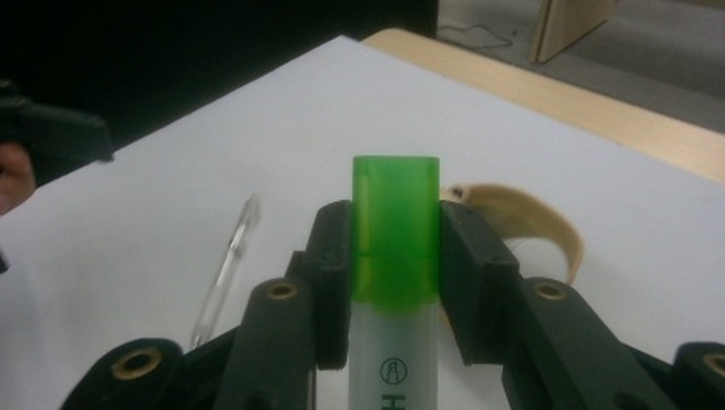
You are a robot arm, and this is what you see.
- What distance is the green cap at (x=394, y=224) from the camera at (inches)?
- Looks like 3in.
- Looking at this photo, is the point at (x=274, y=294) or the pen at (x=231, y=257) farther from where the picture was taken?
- That would be the pen at (x=231, y=257).
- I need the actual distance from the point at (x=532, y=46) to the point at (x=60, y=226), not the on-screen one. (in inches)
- Approximately 70in.
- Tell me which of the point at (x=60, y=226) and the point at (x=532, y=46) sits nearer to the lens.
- That would be the point at (x=60, y=226).
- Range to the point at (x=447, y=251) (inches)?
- Roughly 3in.
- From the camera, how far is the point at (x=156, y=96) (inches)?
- About 31in.
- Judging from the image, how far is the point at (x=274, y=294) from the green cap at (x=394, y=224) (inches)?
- 1in or so.
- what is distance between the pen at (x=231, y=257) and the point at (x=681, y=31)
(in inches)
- Somewhere around 88in.
